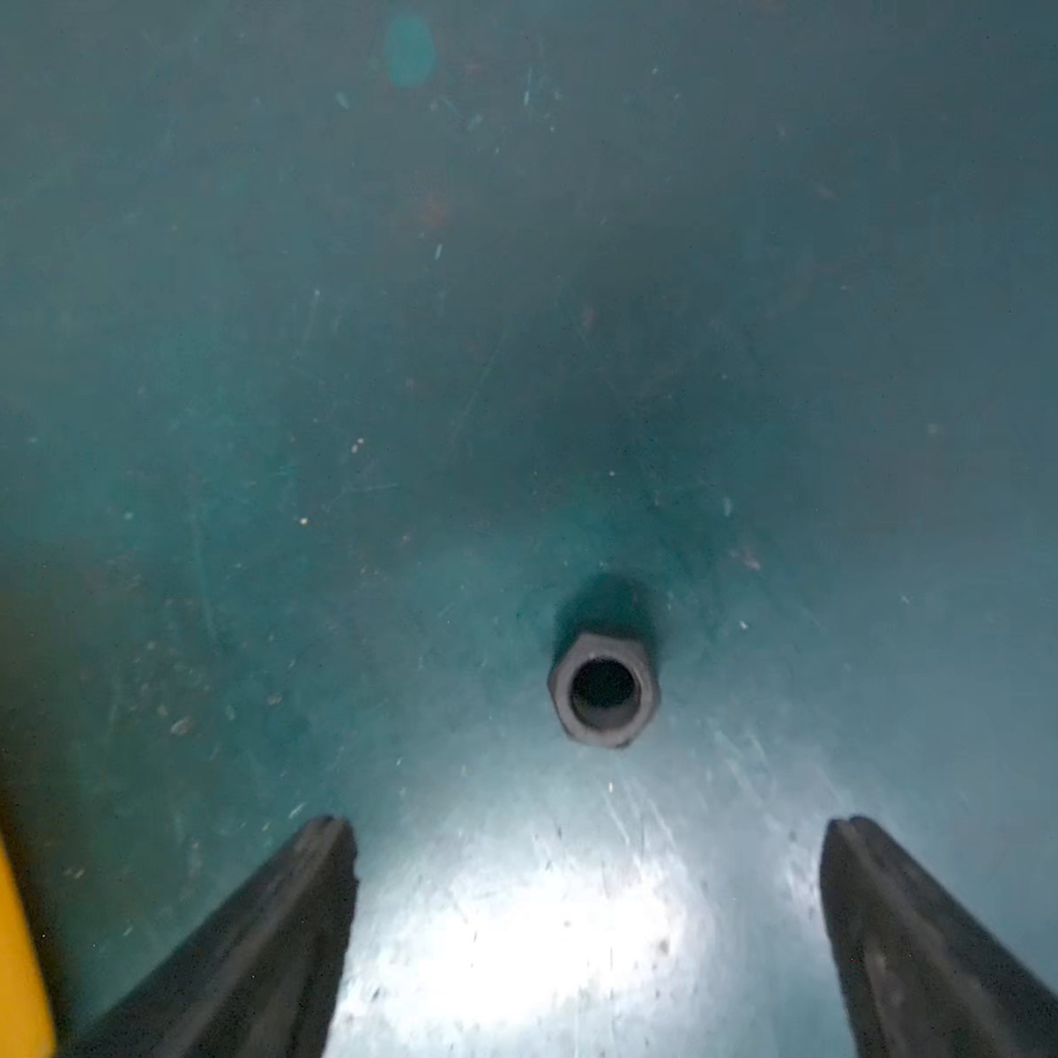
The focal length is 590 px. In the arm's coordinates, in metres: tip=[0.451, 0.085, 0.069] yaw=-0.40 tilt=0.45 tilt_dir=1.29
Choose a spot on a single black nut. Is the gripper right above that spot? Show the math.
Single black nut: pixel (604, 689)
Going straight down, the gripper lands at: (581, 754)
Gap right in the image ≈ 0.006 m
Gap up in the image ≈ 0.012 m
Image right, in the arm's axes = (cos(yaw), sin(yaw)) = (cos(-0.40), sin(-0.40)) = (0.921, -0.389)
Image up, in the arm's axes = (-sin(yaw), cos(yaw)) = (0.389, 0.921)
Move = gap right × image right + gap up × image up = 0.006 × (0.921, -0.389) + 0.012 × (0.389, 0.921) = (0.010, 0.009) m
Target = tip + move = (0.451, 0.085) + (0.010, 0.009) = (0.461, 0.094) m
Length of the move = √(0.010² + 0.009²) = 0.013 m
Lined up (within 0.02 m)? 0.013 < 0.02, so yes
